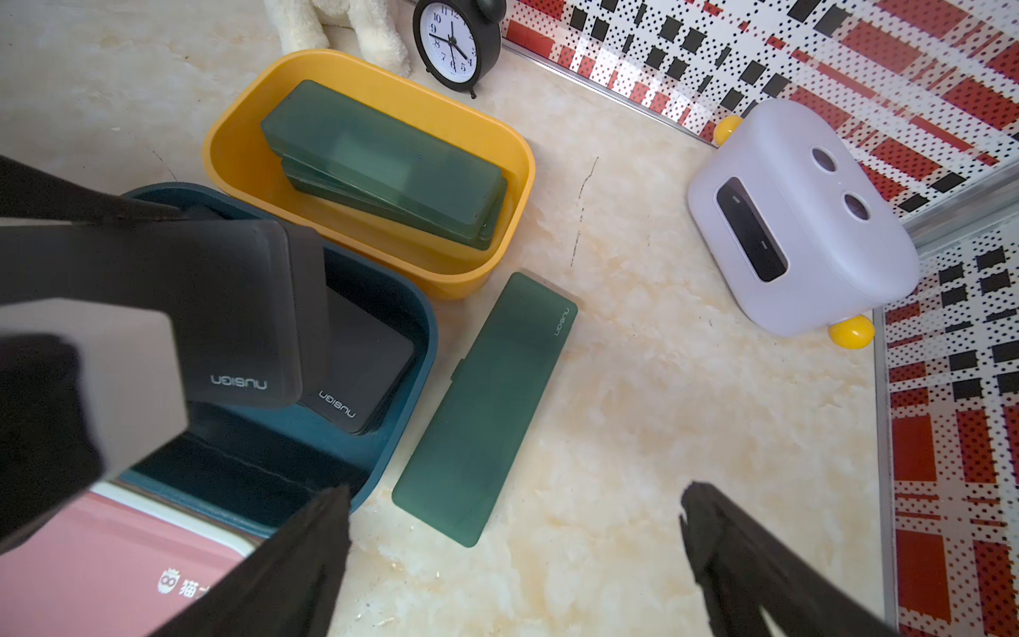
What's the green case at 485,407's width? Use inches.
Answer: 2.7 in
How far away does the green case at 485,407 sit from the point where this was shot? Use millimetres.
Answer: 283 mm
